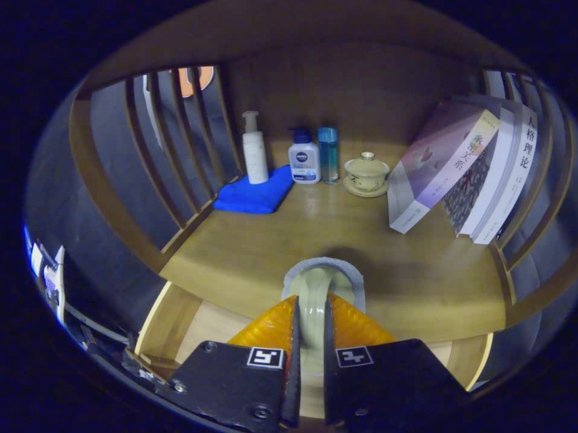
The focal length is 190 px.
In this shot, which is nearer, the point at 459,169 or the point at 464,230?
the point at 459,169

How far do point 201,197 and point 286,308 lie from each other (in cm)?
33.5

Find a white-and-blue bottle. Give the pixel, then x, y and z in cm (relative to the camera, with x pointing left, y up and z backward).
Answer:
(304, 157), at (-2.7, 12.9, -35.6)

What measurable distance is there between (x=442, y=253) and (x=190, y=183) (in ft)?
1.493

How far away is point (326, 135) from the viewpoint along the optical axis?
314 millimetres

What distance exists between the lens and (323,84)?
0.272m

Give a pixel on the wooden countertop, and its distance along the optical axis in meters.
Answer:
(417, 282), 0.182 meters

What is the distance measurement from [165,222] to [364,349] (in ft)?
3.860

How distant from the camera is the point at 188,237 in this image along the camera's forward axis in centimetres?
32.2

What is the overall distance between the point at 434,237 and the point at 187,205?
1.433 feet

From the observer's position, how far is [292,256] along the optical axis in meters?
0.257

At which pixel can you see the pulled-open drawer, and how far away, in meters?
[206, 325], 0.286 meters

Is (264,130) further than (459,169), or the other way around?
(264,130)

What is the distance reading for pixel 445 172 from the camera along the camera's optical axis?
165 millimetres

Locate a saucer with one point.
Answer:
[372, 193]

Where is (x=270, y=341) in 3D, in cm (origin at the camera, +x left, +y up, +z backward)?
(1.2, -7.4, -7.9)

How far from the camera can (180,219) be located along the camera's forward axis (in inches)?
12.12

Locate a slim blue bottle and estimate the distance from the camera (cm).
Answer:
[328,154], 34.7 cm

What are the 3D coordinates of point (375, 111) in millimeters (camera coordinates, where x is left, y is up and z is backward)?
(-149, 223, -277)

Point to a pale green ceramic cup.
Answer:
(323, 284)

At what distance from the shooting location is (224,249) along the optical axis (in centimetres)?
28.5

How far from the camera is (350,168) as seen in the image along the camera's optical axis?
12.47 inches
